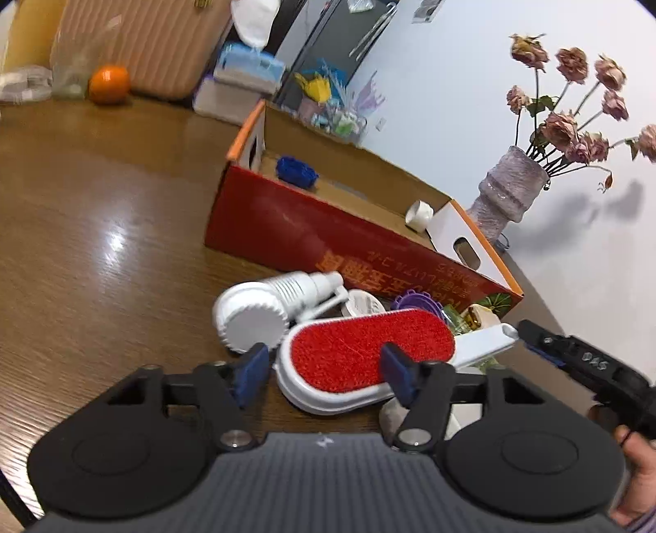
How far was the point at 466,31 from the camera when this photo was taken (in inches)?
44.63

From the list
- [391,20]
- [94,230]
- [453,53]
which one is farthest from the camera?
[391,20]

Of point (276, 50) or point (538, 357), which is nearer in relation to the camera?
point (538, 357)

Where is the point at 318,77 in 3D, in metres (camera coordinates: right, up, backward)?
(-0.079, 1.697, -2.252)

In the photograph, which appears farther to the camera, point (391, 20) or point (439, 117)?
point (391, 20)

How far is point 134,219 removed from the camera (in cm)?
19.5

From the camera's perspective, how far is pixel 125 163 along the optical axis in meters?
0.232

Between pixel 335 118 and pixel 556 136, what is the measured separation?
5.595 feet

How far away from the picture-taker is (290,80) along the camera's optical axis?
248.5 cm

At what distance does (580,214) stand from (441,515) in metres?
0.868

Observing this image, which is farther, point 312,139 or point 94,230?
point 312,139

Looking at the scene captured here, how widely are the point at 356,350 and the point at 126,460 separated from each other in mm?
138

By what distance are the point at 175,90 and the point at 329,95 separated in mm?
2208

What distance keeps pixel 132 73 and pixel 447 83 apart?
1453 mm

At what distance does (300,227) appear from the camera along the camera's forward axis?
0.210 meters

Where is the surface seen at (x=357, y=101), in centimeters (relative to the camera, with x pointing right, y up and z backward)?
(24.3, 138.6, -218.5)

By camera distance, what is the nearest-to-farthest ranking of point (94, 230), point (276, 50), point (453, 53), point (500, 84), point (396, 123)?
point (94, 230)
point (500, 84)
point (453, 53)
point (396, 123)
point (276, 50)

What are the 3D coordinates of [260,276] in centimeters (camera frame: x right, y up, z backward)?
(-4.9, -0.1, -22.1)

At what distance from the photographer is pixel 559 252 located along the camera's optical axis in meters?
0.635

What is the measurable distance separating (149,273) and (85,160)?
160 mm

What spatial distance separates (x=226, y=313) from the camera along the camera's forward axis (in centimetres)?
15.2

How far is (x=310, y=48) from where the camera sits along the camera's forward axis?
2.266 meters

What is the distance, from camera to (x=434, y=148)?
125.1cm
